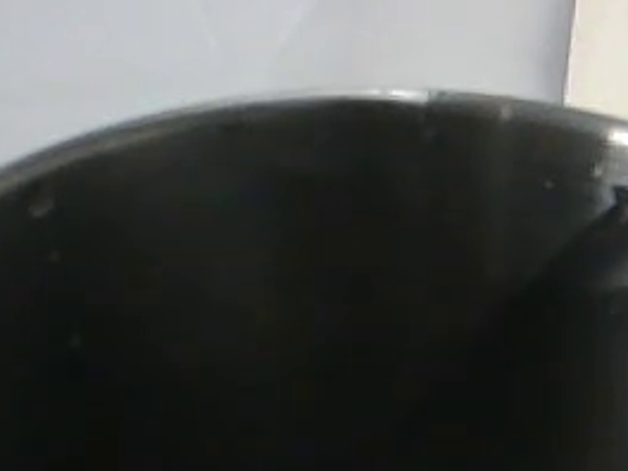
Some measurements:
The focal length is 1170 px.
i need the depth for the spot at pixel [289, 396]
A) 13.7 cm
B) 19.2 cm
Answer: A)
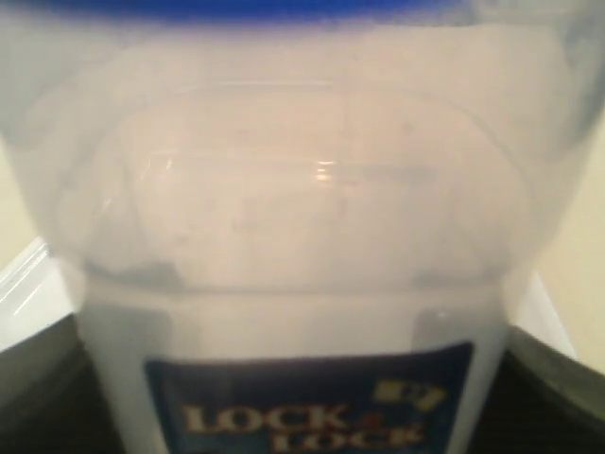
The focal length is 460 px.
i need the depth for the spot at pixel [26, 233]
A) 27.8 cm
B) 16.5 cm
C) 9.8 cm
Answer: A)
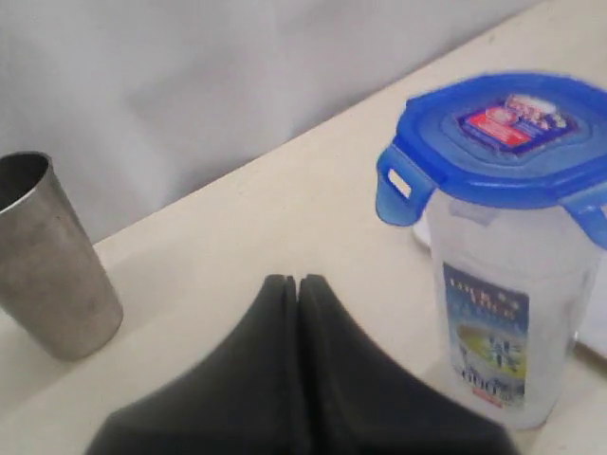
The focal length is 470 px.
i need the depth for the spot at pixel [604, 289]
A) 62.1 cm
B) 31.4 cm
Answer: B)
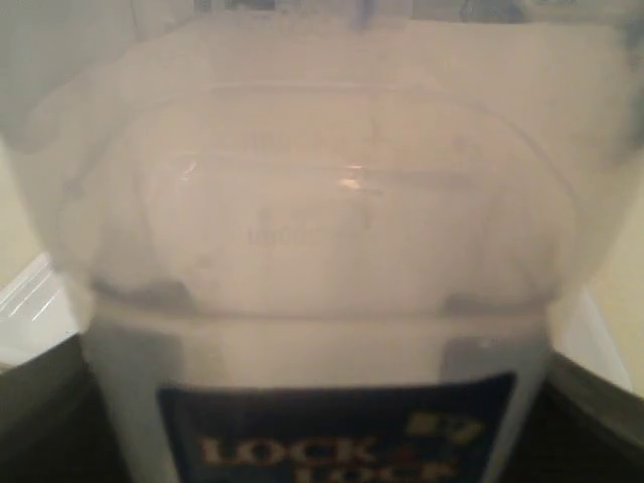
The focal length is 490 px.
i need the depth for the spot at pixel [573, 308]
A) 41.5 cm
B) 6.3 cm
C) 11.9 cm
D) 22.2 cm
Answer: D)
